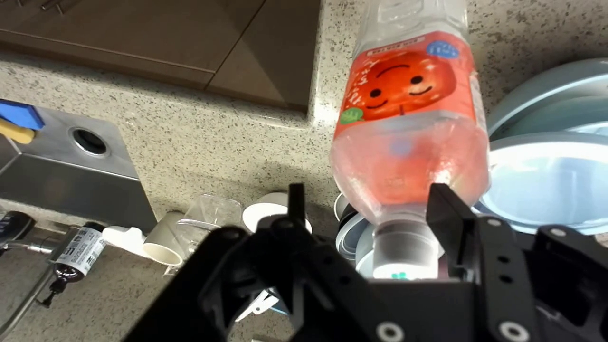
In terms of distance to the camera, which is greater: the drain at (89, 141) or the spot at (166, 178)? the drain at (89, 141)
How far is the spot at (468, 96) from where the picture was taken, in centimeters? 18.7 centimeters
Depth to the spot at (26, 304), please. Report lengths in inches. 34.1 inches
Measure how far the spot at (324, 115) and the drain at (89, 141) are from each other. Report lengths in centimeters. 75.1 centimeters
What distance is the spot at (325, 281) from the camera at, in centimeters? 8.7 centimeters
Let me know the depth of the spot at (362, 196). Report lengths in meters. 0.194 meters
